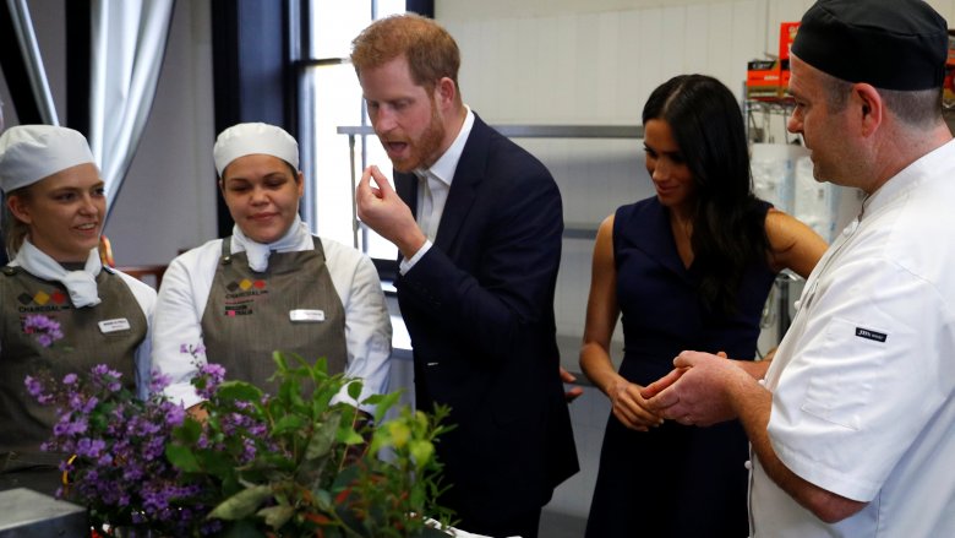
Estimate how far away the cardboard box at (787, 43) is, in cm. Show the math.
Opposite edges: (794, 21), (781, 61)
Physical span ~ 11.1 cm
Span in the image = sqrt((794 - 781)**2 + (61 - 21)**2) = 42 px
Focal length ~ 1000 px
Distance = focal length * physical span / span in the image = 1000 * 11.1 / 42 = 264.3 cm
